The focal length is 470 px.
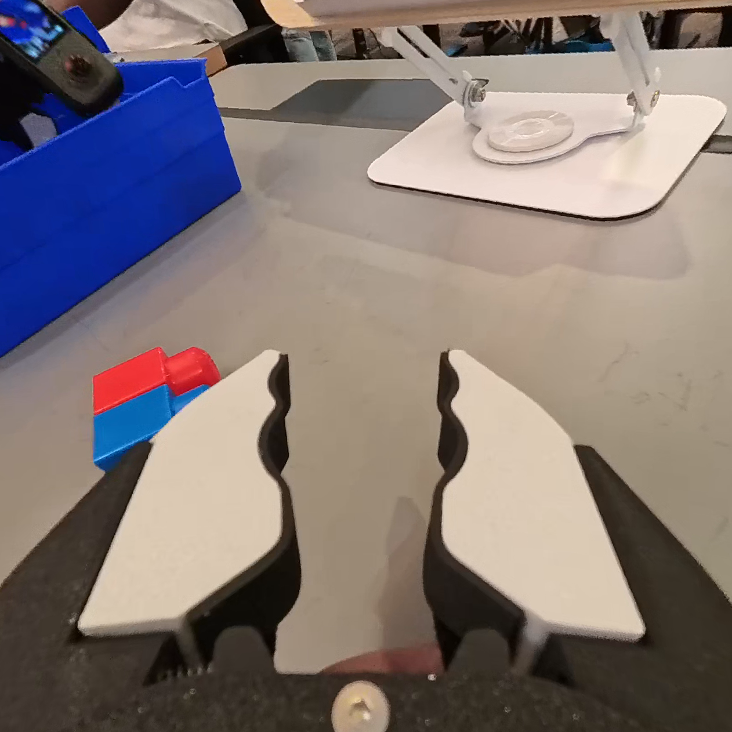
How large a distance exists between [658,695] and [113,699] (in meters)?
0.063

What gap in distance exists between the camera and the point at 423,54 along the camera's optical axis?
35.7 cm

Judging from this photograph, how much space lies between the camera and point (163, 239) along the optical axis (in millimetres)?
408

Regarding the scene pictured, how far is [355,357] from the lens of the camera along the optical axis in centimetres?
25.6

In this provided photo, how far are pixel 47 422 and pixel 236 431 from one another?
250mm

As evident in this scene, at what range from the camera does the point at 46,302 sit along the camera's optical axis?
35.3 cm

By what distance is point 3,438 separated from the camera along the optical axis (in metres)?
0.279

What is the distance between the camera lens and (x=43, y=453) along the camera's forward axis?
26.2 centimetres

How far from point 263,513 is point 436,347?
0.182 meters

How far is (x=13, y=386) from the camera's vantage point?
0.314 meters

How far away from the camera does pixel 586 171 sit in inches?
12.66

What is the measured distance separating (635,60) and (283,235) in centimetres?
25.0

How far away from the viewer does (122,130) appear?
0.347m

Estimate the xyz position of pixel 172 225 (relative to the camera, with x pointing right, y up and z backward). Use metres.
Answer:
(-0.166, 0.119, -0.408)

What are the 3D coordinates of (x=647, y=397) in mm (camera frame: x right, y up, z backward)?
(119, -14, -197)

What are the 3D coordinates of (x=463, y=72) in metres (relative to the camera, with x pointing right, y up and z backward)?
(0.080, 0.239, -0.398)
